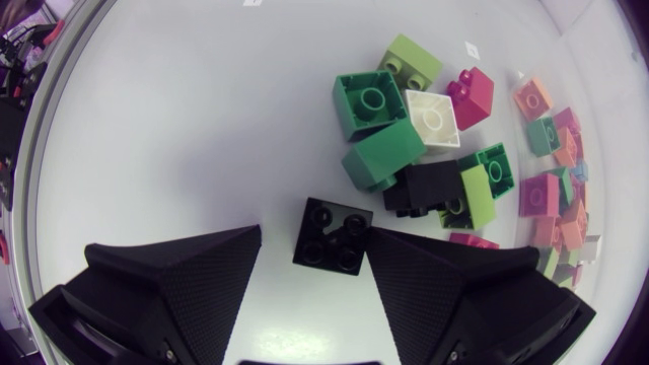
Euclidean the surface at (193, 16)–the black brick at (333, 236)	197 millimeters
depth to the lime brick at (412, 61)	108 millimeters
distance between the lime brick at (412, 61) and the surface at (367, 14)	79 millimeters
